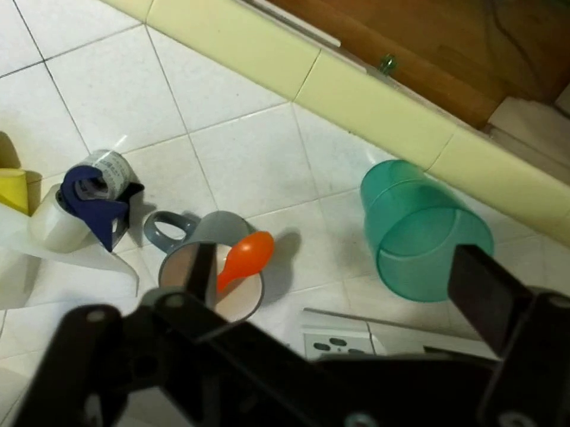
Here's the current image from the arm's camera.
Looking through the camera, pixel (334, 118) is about 431 mm away.
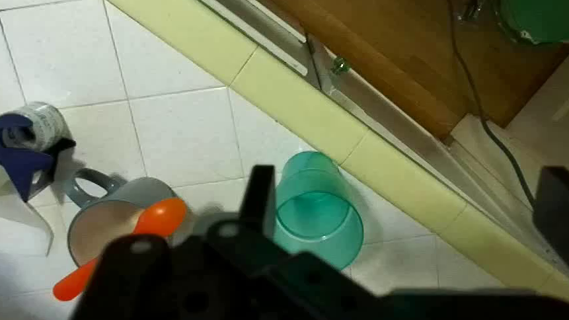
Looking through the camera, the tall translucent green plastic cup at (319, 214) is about 517 mm away.
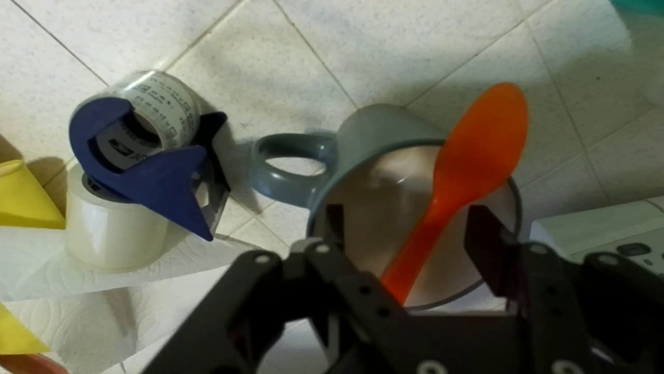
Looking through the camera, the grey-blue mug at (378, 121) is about 197 mm away.
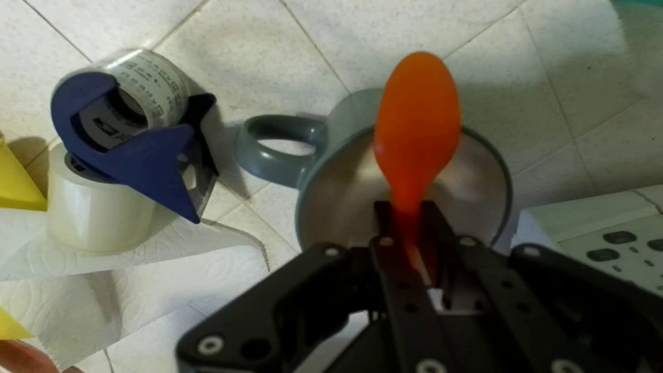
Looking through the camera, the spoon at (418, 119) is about 147 mm away.
